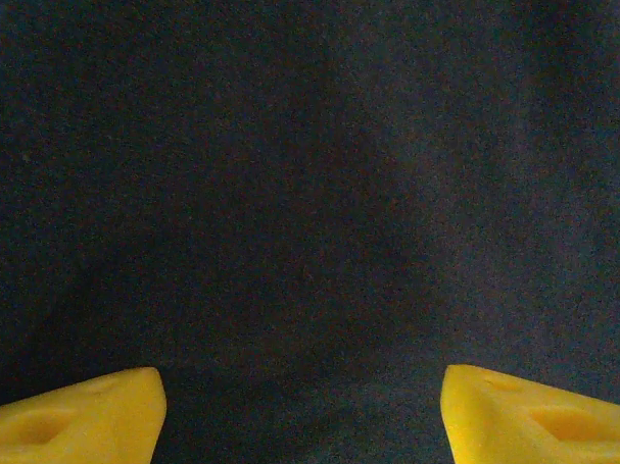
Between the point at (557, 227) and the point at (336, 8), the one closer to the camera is the point at (336, 8).
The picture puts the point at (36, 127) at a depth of 75 millimetres.
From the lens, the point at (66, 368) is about 85 millimetres away.
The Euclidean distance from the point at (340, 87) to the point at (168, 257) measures 55 millimetres.
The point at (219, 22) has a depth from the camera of 82 millimetres.
